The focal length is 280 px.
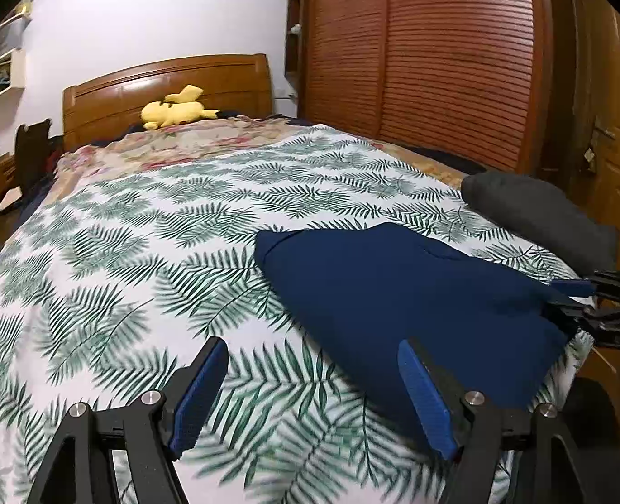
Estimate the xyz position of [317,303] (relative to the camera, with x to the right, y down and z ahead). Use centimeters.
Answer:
(0.7, 4.7, 25.2)

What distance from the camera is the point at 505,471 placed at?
120mm

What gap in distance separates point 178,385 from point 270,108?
6.490 ft

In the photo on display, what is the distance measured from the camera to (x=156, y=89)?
51.07 inches

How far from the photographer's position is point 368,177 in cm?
66.6

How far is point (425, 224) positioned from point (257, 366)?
392mm

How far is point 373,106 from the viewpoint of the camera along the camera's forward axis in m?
1.088

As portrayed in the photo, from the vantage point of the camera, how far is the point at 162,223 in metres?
0.467

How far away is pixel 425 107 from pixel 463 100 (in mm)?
168

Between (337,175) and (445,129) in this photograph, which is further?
(445,129)

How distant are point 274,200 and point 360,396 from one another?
0.424 m

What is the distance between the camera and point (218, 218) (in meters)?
0.479

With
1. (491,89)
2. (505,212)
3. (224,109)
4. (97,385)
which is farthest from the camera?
(224,109)

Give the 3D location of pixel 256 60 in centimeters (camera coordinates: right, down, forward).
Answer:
(-36.5, -132.5, 157.4)

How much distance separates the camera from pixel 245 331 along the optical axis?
0.848 feet

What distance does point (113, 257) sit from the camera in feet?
1.215

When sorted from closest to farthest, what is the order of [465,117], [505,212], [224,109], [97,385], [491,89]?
[97,385] → [505,212] → [491,89] → [465,117] → [224,109]

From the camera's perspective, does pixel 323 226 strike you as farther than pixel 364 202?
No

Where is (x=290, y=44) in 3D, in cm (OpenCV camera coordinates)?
(-14.2, -147.9, 157.9)

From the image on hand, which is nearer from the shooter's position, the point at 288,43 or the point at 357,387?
the point at 357,387

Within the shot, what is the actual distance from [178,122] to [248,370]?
59.56 inches

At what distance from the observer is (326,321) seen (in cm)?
23.8

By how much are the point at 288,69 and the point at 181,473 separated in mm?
2164
